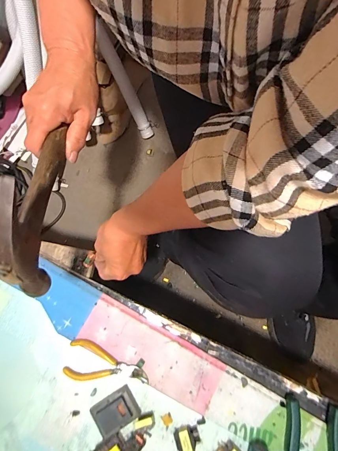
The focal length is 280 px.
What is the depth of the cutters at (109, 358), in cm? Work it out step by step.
Edge pixels: (62, 371), (146, 374)
Physical span: about 11.5 cm
Span in pixels = sqrt((146 - 62)^2 + (374 - 371)^2) = 84 px
Depth = focal length * physical span / span in pixels = 280 * 11.5 / 84 = 38.3 cm
